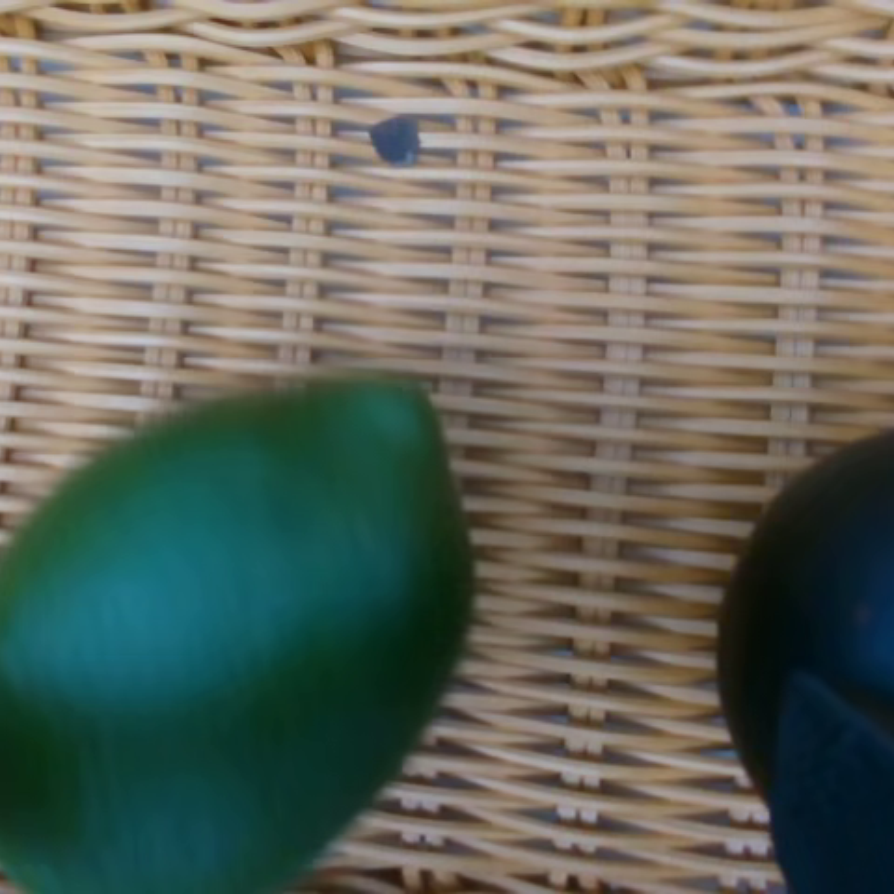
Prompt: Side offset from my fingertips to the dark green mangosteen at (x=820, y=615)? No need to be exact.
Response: Right 5 centimetres

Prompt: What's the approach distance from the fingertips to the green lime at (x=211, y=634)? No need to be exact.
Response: Around 1 centimetre

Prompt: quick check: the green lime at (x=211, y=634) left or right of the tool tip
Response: Left

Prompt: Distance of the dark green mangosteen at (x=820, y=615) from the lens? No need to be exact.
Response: Around 13 centimetres

